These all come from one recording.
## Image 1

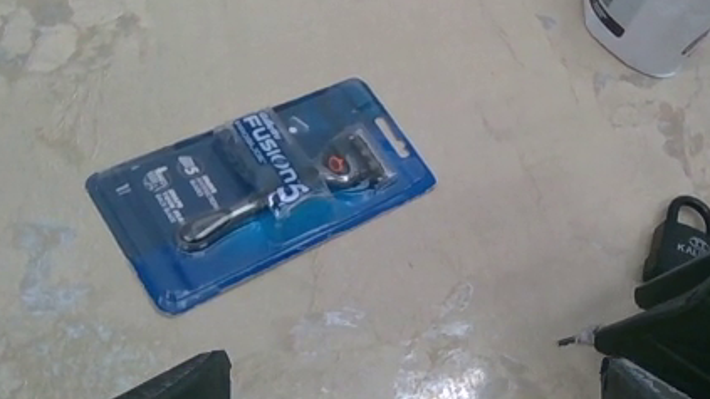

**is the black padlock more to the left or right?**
Right

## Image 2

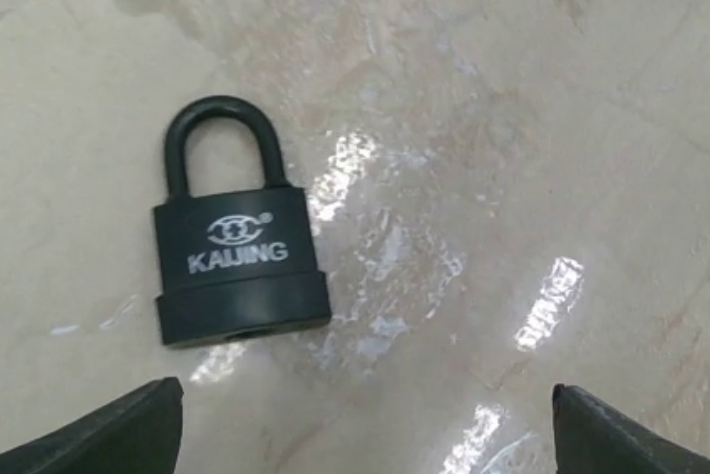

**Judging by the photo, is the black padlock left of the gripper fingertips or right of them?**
Left

